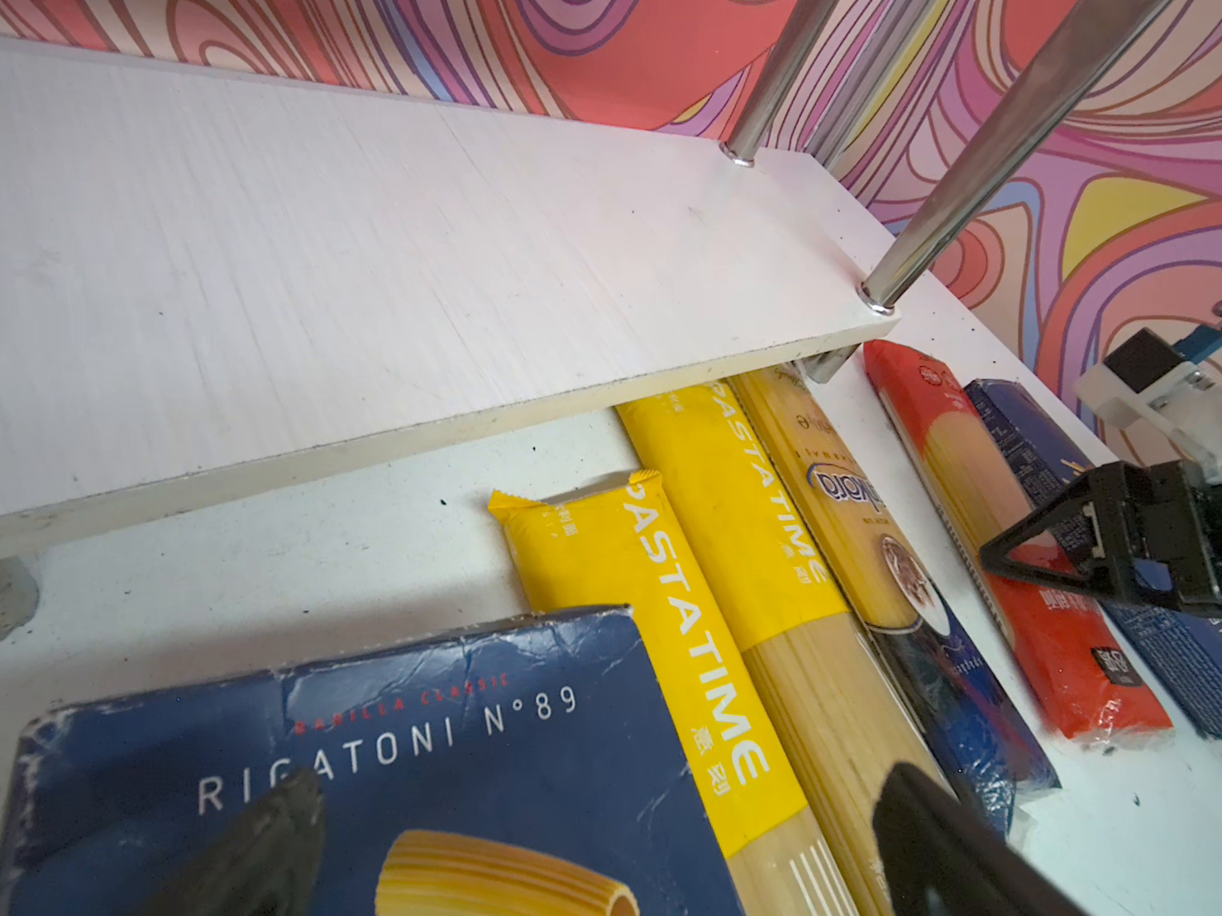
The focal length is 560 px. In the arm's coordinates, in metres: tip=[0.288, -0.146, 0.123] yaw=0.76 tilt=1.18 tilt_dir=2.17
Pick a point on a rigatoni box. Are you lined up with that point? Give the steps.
Rigatoni box: pixel (442, 746)
Where the gripper would land, going straight down: (516, 853)
Offset right in the picture ≈ -0.020 m
Offset up in the picture ≈ 0.019 m
Picture right, in the arm's axes = (cos(yaw), sin(yaw)) = (cos(0.76), sin(0.76)) = (0.725, 0.689)
Picture up, in the arm's axes = (-sin(yaw), cos(yaw)) = (-0.689, 0.725)
Move = offset right · picture right + offset up · picture up = -0.020 · (0.725, 0.689) + 0.019 · (-0.689, 0.725) = (-0.028, 0.000) m
Goal = tip + move = (0.288, -0.146) + (-0.028, 0.000) = (0.260, -0.146) m
Length of the move = √((-0.028)² + 0.000²) = 0.028 m
Lined up (within 0.02 m)? 0.028 ≥ 0.02, so no
